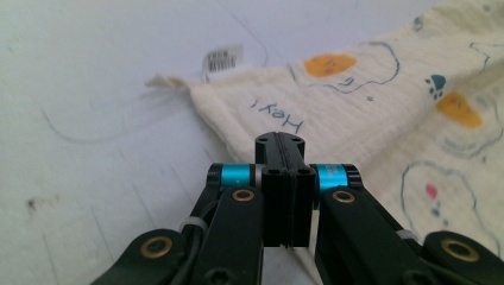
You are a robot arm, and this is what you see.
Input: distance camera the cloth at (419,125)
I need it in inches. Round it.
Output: Maybe 7 in.
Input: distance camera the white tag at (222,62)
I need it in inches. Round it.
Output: Maybe 7 in.
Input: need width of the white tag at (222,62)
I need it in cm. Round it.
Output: I'd estimate 3 cm.
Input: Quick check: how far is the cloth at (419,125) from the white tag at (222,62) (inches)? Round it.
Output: I get 5 in.
